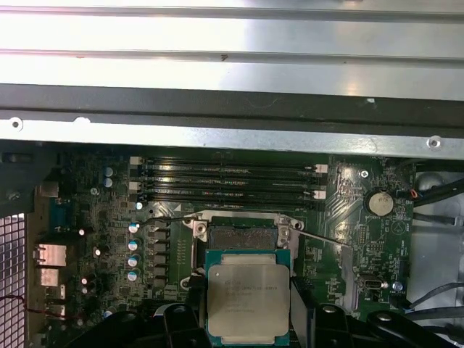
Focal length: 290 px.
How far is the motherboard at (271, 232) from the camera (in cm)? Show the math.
Real size: about 29.3 cm
Edge pixels: (58, 243), (411, 226)
Size in the image = sqrt((411 - 58)^2 + (243 - 226)^2) = 353 px
Distance from the camera = focal length * real size / size in the image = 290 * 29.3 / 353 = 24.1 cm
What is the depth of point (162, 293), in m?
0.252
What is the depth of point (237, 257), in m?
0.149
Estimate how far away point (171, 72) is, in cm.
27.2
